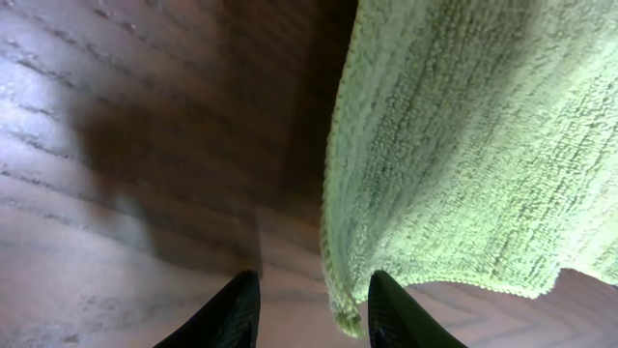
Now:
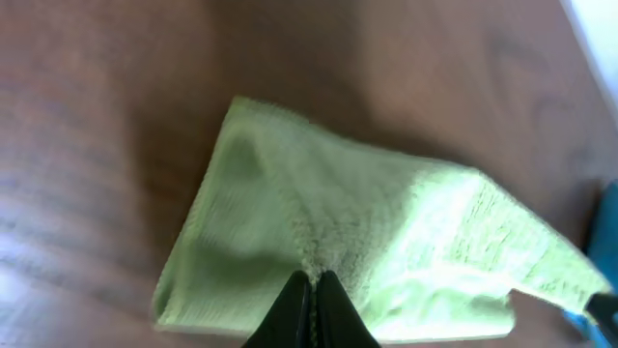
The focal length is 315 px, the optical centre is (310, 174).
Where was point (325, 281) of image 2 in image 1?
on the gripper
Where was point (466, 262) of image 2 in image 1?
out of view
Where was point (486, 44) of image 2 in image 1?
out of view
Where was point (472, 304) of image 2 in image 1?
out of view
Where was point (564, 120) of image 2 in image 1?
out of view
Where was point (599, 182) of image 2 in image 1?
out of view
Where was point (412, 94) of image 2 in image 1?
out of view
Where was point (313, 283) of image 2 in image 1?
on the gripper
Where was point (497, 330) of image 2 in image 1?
out of view
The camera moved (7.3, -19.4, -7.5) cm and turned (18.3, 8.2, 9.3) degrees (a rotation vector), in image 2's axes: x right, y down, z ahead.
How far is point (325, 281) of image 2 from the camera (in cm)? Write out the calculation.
Same point in image 1: it moves with the camera, so can't triangulate
Estimated depth ≈ 8.2 cm
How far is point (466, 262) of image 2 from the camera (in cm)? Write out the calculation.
Same point in image 1: out of view, so can't triangulate
Estimated depth ≈ 23.5 cm
